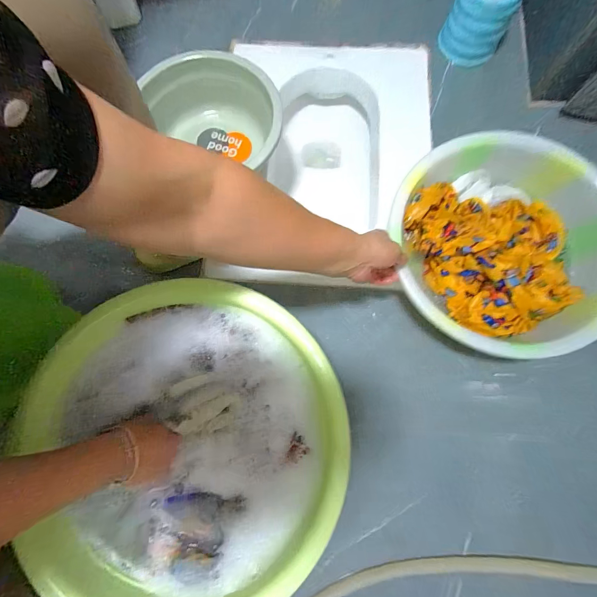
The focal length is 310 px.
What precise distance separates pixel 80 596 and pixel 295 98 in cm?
95.6

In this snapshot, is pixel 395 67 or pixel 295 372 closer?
pixel 295 372

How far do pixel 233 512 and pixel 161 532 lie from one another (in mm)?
93

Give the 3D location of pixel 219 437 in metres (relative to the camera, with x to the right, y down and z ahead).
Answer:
(-0.105, 0.186, 0.416)

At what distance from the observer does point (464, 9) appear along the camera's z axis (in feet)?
2.088

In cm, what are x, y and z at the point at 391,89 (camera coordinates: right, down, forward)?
(22.9, -52.0, 78.8)

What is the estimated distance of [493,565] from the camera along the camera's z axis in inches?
18.62

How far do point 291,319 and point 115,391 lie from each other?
258 mm

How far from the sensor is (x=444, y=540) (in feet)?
1.607

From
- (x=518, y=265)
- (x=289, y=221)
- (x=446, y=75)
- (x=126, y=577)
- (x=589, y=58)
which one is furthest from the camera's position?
(x=446, y=75)

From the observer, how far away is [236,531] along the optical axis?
38.7cm

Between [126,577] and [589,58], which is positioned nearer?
[126,577]

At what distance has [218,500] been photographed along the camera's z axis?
0.402 m

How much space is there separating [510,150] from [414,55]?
1.165ft

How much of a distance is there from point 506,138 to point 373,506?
0.644 m

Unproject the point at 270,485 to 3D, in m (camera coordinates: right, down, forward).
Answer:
(-0.036, 0.239, 0.399)

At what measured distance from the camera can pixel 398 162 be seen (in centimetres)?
97.4

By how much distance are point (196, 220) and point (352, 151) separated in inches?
34.02

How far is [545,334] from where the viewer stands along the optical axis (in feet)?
1.577

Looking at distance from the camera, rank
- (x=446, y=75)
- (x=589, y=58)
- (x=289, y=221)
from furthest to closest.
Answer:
(x=446, y=75)
(x=589, y=58)
(x=289, y=221)

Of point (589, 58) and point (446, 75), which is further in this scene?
point (446, 75)

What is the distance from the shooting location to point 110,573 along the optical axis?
1.212 ft

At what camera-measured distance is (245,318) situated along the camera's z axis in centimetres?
42.6
